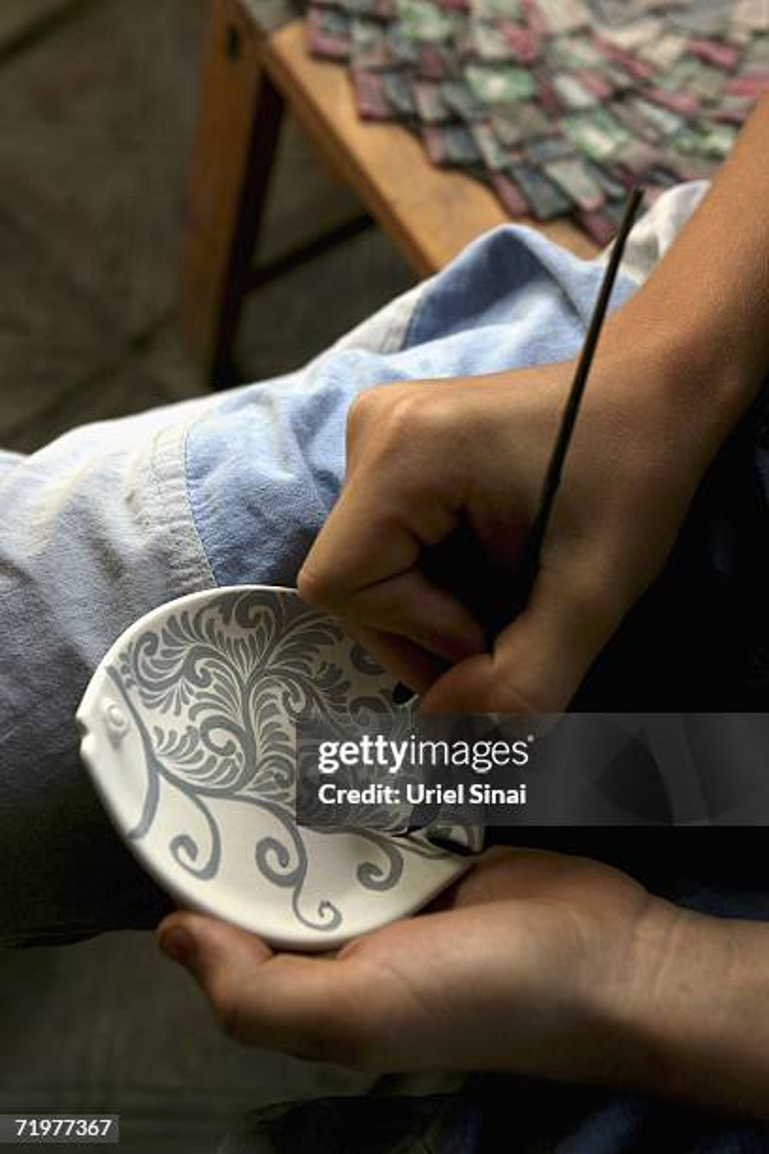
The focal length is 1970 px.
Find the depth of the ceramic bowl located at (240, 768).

It's about 0.560 m away.

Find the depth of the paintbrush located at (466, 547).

It's about 0.557 m away.

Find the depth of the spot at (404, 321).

It's about 0.671 m away.

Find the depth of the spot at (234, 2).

It's about 0.790 m away.

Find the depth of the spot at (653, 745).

It's about 0.584 m away.

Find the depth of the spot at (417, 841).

It's about 0.560 m away.

